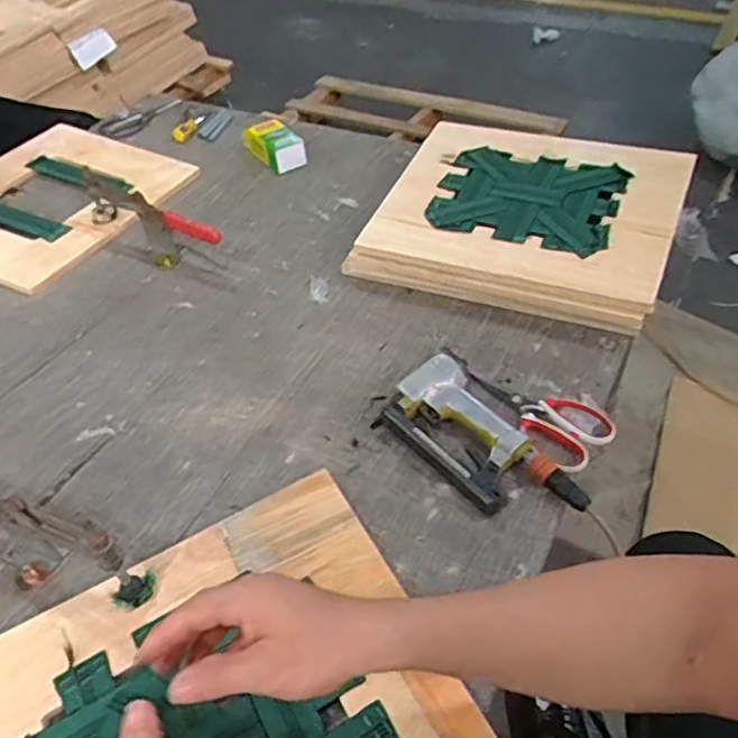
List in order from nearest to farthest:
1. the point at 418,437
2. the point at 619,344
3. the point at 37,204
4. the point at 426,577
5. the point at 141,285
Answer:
1. the point at 426,577
2. the point at 418,437
3. the point at 619,344
4. the point at 141,285
5. the point at 37,204

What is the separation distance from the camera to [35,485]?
2.552ft

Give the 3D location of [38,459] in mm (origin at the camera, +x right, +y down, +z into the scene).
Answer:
(-406, 111, 808)

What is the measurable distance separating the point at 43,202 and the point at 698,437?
138.7 centimetres

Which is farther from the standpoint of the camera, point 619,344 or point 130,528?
point 619,344

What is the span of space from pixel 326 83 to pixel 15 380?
6.646ft

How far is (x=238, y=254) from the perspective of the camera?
42.81 inches

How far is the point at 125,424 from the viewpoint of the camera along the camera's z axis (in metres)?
0.842

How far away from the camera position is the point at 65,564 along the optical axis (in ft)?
2.280

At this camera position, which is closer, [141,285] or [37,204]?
[141,285]

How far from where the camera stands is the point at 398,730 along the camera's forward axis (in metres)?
0.554

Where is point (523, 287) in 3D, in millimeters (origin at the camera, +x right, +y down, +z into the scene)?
(207, -109, 883)

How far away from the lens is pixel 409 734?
1.811 feet

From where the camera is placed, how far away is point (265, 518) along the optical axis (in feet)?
2.315

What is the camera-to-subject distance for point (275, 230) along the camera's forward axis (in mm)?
1131

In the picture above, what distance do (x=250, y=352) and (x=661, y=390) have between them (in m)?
0.992

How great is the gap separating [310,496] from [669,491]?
89.9cm

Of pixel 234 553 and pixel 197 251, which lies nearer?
pixel 234 553

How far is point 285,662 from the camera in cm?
41.3

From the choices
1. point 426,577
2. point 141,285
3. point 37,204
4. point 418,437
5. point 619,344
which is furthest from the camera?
point 37,204

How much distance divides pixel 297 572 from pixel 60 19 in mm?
2159

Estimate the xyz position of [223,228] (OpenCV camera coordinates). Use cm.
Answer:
(-25.4, -24.6, 114.9)

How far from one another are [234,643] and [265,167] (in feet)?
3.221
